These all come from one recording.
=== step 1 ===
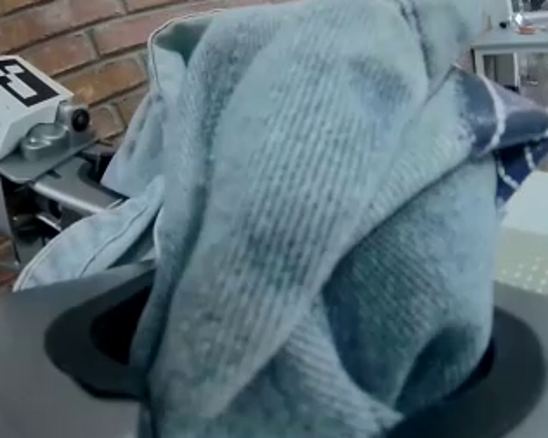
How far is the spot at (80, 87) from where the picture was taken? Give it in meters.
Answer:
roughly 0.305 metres
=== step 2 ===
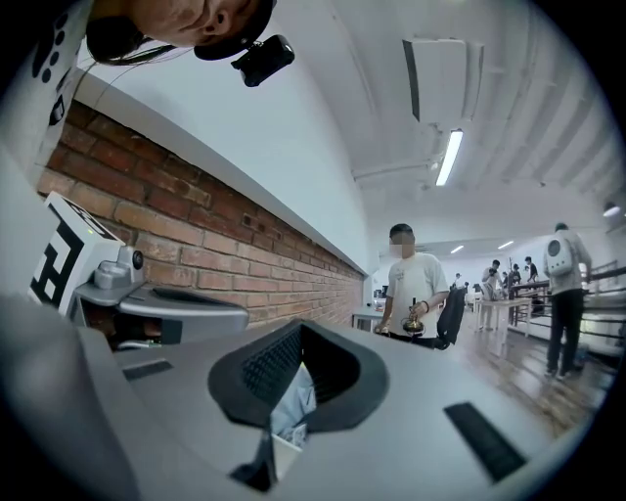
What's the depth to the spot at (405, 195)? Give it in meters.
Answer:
roughly 2.721 metres
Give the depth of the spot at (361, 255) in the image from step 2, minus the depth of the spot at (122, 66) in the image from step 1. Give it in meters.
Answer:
1.654 metres
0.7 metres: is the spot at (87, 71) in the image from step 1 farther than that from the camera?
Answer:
no
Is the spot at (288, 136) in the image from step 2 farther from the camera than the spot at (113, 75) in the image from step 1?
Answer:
yes
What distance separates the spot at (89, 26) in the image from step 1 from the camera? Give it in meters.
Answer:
roughly 0.273 metres
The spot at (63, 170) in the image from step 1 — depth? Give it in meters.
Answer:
roughly 0.151 metres
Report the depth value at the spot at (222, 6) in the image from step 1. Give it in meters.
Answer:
roughly 0.367 metres
